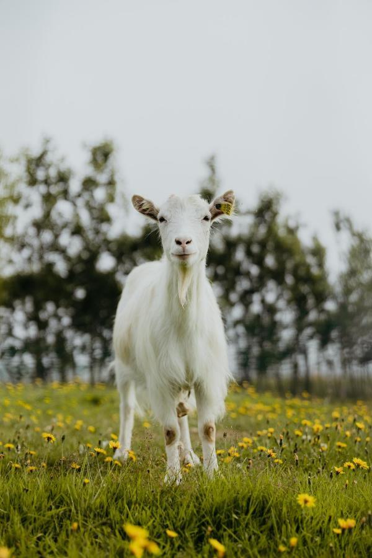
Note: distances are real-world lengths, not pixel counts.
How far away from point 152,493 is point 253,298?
59.6 ft

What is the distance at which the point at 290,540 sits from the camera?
9.04 feet

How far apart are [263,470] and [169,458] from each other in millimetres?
1012

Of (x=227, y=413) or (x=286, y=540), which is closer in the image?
(x=286, y=540)

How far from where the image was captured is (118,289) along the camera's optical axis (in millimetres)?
20234

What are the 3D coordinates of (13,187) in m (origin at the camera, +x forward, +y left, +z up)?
(21.36, 7.03, 3.74)

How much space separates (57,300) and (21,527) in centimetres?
1817

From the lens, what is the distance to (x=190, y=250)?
163 inches

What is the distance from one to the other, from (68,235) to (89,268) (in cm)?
169

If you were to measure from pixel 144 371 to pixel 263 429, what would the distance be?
2.62 meters

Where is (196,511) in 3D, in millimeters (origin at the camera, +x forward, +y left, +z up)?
(3221, -67, -1430)

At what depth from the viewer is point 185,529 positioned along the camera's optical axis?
119 inches

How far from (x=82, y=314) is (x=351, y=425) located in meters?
15.2

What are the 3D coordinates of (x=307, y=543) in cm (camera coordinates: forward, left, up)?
(297, -69, -150)

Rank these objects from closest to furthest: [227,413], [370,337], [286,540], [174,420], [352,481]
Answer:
[286,540], [352,481], [174,420], [227,413], [370,337]

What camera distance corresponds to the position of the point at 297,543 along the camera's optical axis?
2.92 metres

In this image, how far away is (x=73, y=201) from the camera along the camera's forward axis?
21.5 m

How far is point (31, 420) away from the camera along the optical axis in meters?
7.92

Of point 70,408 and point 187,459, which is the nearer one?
point 187,459

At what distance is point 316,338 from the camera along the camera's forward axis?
803 inches

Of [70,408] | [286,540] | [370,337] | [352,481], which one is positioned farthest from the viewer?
[370,337]

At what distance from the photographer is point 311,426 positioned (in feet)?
20.9

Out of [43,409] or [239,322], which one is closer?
[43,409]
